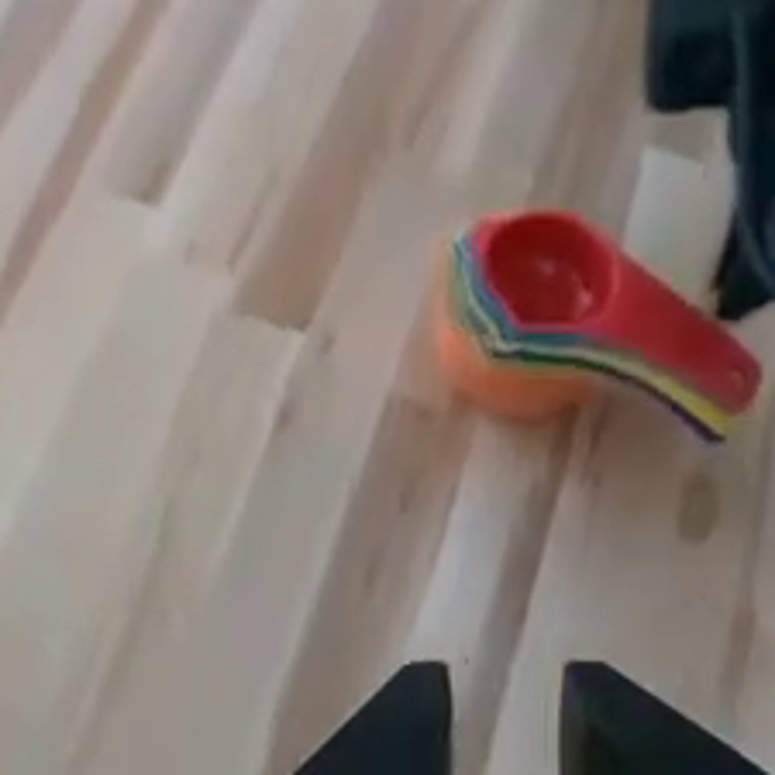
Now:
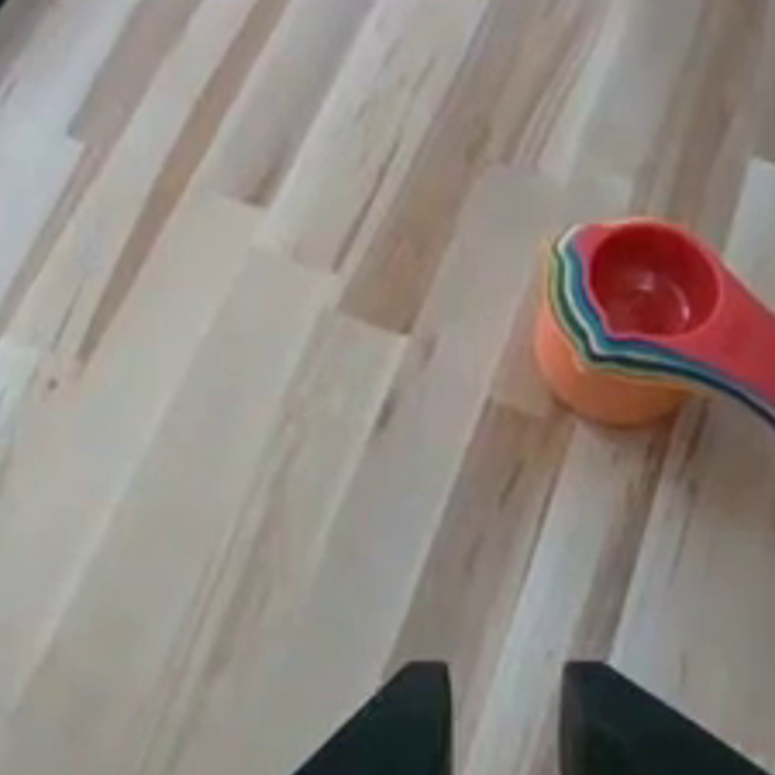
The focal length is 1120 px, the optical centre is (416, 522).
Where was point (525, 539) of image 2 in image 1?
[429, 538]
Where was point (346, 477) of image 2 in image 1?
[246, 480]
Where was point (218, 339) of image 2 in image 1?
[111, 341]
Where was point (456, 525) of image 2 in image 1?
[359, 526]
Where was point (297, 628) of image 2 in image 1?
[199, 637]
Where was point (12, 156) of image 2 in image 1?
out of view
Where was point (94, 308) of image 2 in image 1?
out of view
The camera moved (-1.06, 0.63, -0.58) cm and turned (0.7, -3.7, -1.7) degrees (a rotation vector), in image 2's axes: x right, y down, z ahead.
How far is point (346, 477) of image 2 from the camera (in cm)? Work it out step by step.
Same point in image 1: (246, 480)
Lens distortion: small
Corrected for the turn = (246, 480) rotated by (-0.7, 3.7, 1.7) degrees = (321, 490)
Shift in x = 321 - 346 = -25 px
Pixels from centre = 321 - 416 = -95 px
Depth = (focal length * move right - pixels from centre * move ahead) / shift = (1120 * (-1.06) - (-95) * (-0.58)) / (-25) = (-1187.2 - 55.1) / (-25) = -1242.3 / (-25) = 49.7 cm
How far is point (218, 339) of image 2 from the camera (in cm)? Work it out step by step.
Same point in image 1: (111, 341)
Lens distortion: small
Corrected for the turn = (111, 341) rotated by (-0.7, 3.7, 1.7) degrees = (193, 350)
Shift in x = 193 - 218 = -25 px
Pixels from centre = 193 - 416 = -223 px
Depth = (focal length * move right - pixels from centre * move ahead) / shift = (1120 * (-1.06) - (-223) * (-0.58)) / (-25) = (-1187.2 - 129.34) / (-25) = -1316.54 / (-25) = 52.7 cm
